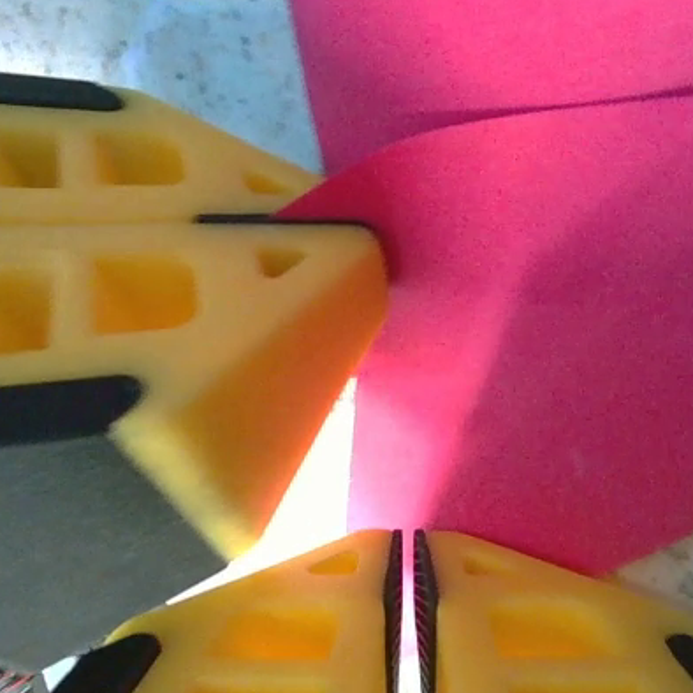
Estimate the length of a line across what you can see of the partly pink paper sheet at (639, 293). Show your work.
Physical size: about 4.3 cm
Edges: (618, 106), (667, 541)
Apparent size = sqrt((667 - 618)^2 + (541 - 106)^2) = 438 px
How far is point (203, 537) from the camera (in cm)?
7.3
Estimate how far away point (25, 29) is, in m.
0.18
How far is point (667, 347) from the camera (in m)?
0.06
